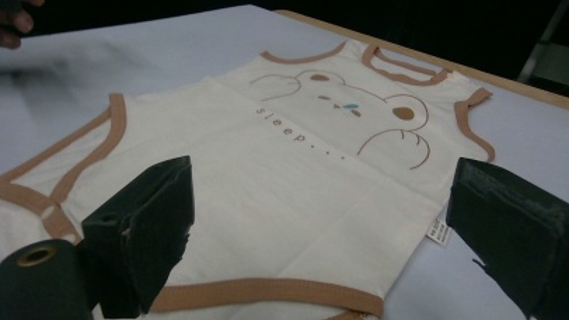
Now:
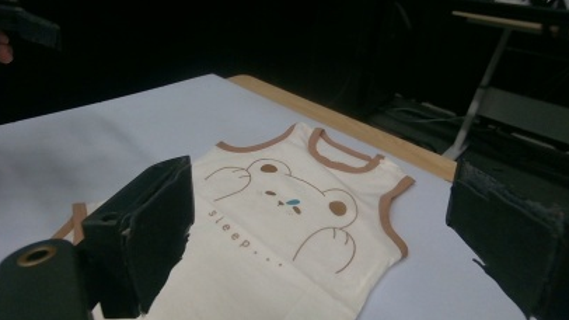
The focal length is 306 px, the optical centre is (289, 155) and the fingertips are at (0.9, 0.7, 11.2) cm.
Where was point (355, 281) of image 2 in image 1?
[434, 177]
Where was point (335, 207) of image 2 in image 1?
[401, 112]
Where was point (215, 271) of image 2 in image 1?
[267, 159]
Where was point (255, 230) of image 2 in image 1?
[311, 127]
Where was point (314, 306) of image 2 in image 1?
[389, 197]
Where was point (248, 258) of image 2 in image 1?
[305, 151]
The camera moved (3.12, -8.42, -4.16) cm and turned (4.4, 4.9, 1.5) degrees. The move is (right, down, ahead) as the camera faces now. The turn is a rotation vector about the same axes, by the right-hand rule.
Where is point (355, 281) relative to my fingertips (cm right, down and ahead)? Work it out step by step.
Same point in image 1: (434, 177)
Lens distortion: small
Without the rotation = (434, 177) rotated by (-4.4, -4.9, -1.5) degrees = (405, 196)
Shift in y = 196 - 281 = -85 px
Pixels from centre = 196 - 155 = 41 px
Depth = (focal length * move down - pixels from centre * move ahead) / shift = (306 * (-8.42) - 41 * (-4.16)) / (-85) = (-2576.52 - (-170.56)) / (-85) = -2405.96 / (-85) = 28.3 cm
Right of the camera = (x - centre x) * depth / focal length = (355 - 289) * 28.3 / 306 = 6.1 cm
Down from the camera = (y - centre y) * depth / focal length = (281 - 155) * 28.3 / 306 = 11.7 cm
Offset = (right, down, depth) - fingertips = (6.1, 11.7, 28.3) - (0.9, 0.7, 11.2) = (5.2, 11.0, 17.1) cm
Between the fingers? no
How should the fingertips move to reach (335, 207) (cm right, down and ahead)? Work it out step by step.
Same point in image 1: (401, 112)
Lens distortion: small
Without the rotation = (401, 112) rotated by (-4.4, -4.9, -1.5) degrees = (371, 134)
Shift in y = 134 - 207 = -73 px
Pixels from centre = 134 - 155 = -21 px
Depth = (focal length * move down - pixels from centre * move ahead) / shift = (306 * (-8.42) - (-21) * (-4.16)) / (-73) = (-2576.52 - 87.36) / (-73) = -2663.88 / (-73) = 36.5 cm
Right of the camera = (x - centre x) * depth / focal length = (335 - 289) * 36.5 / 306 = 5.5 cm
Down from the camera = (y - centre y) * depth / focal length = (207 - 155) * 36.5 / 306 = 6.2 cm
Offset = (right, down, depth) - fingertips = (5.5, 6.2, 36.5) - (0.9, 0.7, 11.2) = (4.6, 5.5, 25.3) cm
Between the fingers? no
